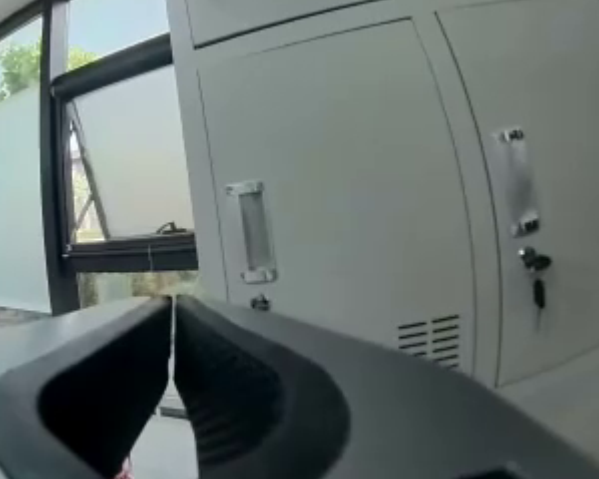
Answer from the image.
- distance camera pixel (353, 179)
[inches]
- About 12.7 inches.
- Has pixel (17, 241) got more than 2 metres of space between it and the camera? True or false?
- false
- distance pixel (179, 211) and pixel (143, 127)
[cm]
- 40.5 centimetres or so.
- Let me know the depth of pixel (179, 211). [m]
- Close to 1.169 metres.
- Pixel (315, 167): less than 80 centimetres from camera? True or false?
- true
